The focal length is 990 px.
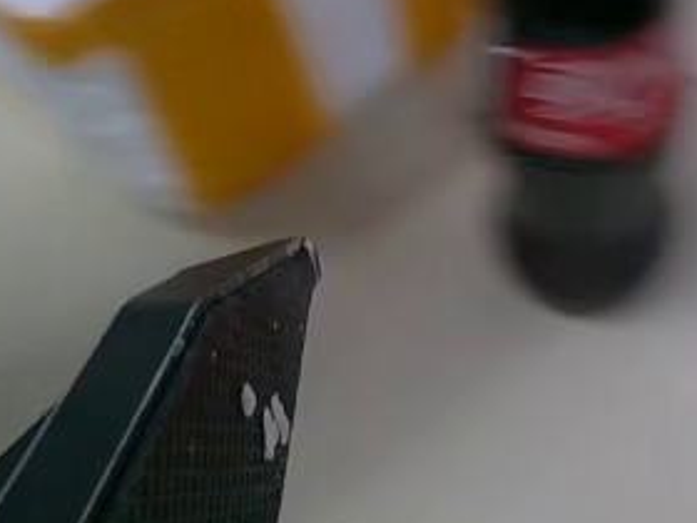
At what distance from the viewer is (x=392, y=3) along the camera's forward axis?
294 millimetres

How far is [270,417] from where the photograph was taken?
0.086 metres

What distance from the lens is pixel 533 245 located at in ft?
0.854

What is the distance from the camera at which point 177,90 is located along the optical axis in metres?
0.265

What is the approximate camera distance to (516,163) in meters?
0.241

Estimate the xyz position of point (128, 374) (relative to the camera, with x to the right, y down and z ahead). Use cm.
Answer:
(-1.5, 0.8, 7.2)

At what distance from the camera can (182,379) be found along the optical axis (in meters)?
0.071

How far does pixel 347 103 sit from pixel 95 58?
89 mm

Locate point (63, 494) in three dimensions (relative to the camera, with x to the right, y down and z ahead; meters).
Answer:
(-0.017, 0.014, 0.064)

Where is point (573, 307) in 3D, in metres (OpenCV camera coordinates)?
(0.062, 0.013, 0.264)

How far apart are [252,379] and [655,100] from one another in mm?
163

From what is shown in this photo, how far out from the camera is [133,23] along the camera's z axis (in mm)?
243

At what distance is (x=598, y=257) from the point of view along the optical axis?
0.255 metres

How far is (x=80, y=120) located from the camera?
0.273 meters

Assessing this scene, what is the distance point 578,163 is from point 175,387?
0.573ft

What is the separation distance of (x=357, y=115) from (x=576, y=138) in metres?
0.111

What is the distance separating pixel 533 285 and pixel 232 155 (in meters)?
0.095
